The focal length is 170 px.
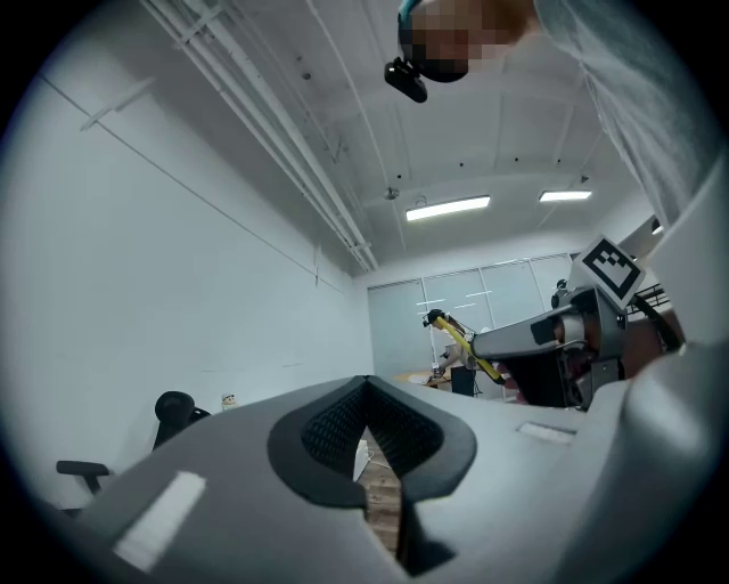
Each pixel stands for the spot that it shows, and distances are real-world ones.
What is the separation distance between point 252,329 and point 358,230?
168.9 cm

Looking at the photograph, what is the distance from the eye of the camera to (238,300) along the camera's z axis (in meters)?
1.046

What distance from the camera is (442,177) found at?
2292mm

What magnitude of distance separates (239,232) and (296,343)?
108.3 cm

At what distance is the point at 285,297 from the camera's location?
4.962 ft

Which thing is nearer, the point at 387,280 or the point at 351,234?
the point at 351,234

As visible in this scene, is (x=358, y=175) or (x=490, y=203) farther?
(x=490, y=203)

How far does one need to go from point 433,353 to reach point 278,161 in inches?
121.71

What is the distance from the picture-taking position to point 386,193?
5.918ft

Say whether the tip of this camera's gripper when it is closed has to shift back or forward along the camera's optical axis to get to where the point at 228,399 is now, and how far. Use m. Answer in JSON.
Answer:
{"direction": "forward", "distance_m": 0.519}

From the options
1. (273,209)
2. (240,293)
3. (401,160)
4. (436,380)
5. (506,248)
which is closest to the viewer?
(240,293)

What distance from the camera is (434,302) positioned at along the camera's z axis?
275.8 cm

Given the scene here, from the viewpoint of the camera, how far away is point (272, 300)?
135.7cm

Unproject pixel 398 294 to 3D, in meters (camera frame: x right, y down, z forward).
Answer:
(0.593, 0.006, 2.982)

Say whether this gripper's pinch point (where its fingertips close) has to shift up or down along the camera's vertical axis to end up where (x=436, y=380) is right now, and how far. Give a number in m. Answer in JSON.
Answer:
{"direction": "down", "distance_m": 0.899}

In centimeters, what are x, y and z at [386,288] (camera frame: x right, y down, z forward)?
(40.3, -11.7, 307.4)

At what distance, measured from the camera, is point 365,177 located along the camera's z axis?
7.559 ft

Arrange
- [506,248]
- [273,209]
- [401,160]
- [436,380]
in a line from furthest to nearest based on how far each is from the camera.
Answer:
[506,248]
[401,160]
[436,380]
[273,209]

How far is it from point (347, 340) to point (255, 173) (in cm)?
238.7

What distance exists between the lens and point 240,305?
1.061m

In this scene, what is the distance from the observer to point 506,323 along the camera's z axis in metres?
2.305

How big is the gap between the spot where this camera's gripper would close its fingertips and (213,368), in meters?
1.194

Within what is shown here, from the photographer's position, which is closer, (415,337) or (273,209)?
(273,209)

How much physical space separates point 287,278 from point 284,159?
1.099 metres

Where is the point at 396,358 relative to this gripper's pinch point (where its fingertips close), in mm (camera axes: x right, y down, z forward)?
(527, 1001, 2586)

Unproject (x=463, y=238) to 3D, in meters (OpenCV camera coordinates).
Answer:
(1.848, -1.042, 2.882)

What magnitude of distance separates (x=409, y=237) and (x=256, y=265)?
2.739 meters
